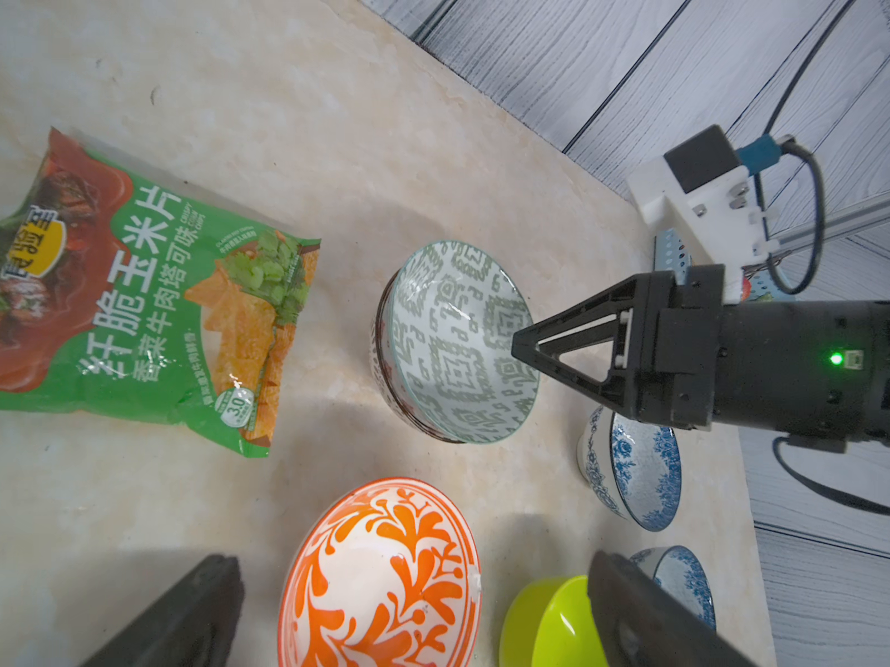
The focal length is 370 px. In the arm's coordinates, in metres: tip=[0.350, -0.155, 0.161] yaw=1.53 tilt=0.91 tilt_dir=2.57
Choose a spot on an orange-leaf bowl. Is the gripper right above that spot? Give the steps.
Orange-leaf bowl: at (375, 577)
Where the gripper would land: (259, 506)
Gap right in the picture ≈ 0.069 m
Gap up in the picture ≈ -0.040 m
Picture right, in the arm's axes = (cos(yaw), sin(yaw)) = (cos(1.53), sin(1.53)) = (0.041, 0.999)
Picture up, in the arm's axes = (-sin(yaw), cos(yaw)) = (-0.999, 0.041)
Move = gap right · picture right + gap up · picture up = 0.069 · (0.041, 0.999) + (-0.040) · (-0.999, 0.041) = (0.043, 0.067) m
New position = tip + move = (0.350, -0.155) + (0.043, 0.067) = (0.393, -0.088) m
Distance to move = √(0.043² + 0.067²) = 0.080 m
Lined up (within 0.02 m)? 0.080 ≥ 0.02, so no
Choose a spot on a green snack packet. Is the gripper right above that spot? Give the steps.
Green snack packet: at (103, 299)
Where the gripper would land: (259, 506)
Gap right in the picture ≈ -0.084 m
Gap up in the picture ≈ 0.086 m
Picture right, in the arm's axes = (cos(yaw), sin(yaw)) = (cos(1.53), sin(1.53)) = (0.041, 0.999)
Picture up, in the arm's axes = (-sin(yaw), cos(yaw)) = (-0.999, 0.041)
Move = gap right · picture right + gap up · picture up = -0.084 · (0.041, 0.999) + 0.086 · (-0.999, 0.041) = (-0.089, -0.080) m
New position = tip + move = (0.350, -0.155) + (-0.089, -0.080) = (0.261, -0.235) m
Distance to move = √((-0.089)² + (-0.080)²) = 0.120 m
Lined up (within 0.02 m)? 0.120 ≥ 0.02, so no
